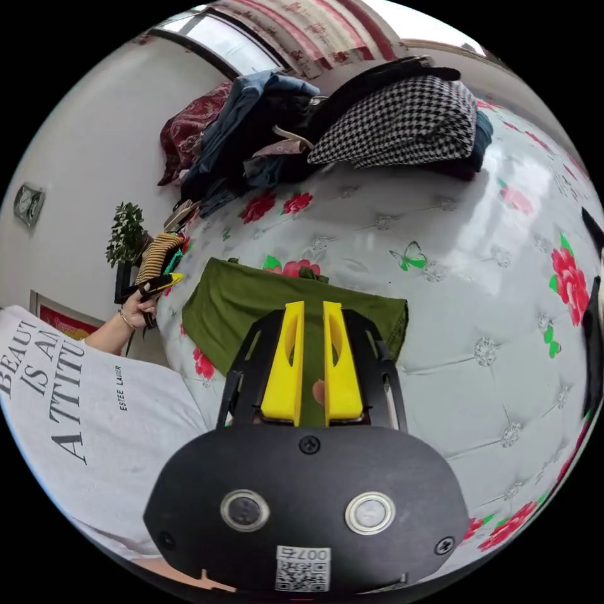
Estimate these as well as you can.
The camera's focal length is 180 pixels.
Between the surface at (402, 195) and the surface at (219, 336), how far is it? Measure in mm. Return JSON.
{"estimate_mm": 446}
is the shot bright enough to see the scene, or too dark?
bright enough, well lit
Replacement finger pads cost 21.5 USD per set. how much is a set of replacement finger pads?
A set of replacement finger pads costs 21.5 USD.
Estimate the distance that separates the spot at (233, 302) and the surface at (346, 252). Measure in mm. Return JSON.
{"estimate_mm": 233}
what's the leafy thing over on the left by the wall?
a plant
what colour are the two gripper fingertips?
yellow
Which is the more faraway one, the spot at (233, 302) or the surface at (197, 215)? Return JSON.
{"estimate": "surface at (197, 215)"}
